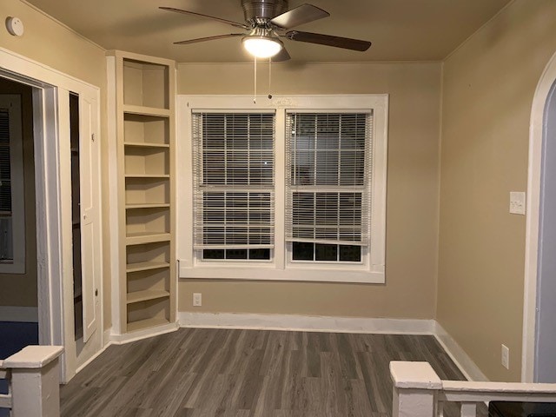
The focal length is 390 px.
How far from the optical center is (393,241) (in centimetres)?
394

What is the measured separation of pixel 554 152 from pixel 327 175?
211 centimetres

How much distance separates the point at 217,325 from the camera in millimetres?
4086

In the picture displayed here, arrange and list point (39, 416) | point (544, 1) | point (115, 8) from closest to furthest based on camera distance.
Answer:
point (39, 416) → point (544, 1) → point (115, 8)

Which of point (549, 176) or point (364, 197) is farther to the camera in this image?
point (364, 197)

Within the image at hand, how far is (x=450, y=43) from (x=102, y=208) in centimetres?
330

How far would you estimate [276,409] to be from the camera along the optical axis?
8.59 ft

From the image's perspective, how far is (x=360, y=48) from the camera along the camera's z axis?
247 cm

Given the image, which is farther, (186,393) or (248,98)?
(248,98)

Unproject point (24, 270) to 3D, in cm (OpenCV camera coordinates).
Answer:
(-272, 67, 422)

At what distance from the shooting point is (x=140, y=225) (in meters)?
3.97

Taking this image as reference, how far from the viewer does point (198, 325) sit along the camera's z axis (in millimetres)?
4090

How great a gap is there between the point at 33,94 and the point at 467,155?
3310mm

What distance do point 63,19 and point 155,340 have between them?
2780 millimetres

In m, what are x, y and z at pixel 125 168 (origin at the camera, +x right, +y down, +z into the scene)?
(-1.50, -0.39, 3.86)

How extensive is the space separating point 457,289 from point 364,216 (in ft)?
3.59

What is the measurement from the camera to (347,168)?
400cm

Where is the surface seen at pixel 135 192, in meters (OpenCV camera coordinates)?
(-1.43, -0.16, 3.94)

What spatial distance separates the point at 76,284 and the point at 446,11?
3388 mm

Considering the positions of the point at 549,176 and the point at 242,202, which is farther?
the point at 242,202

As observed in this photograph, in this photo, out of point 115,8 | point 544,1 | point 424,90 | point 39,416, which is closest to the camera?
point 39,416

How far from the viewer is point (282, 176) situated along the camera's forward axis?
399 cm

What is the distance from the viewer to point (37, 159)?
2.83 meters
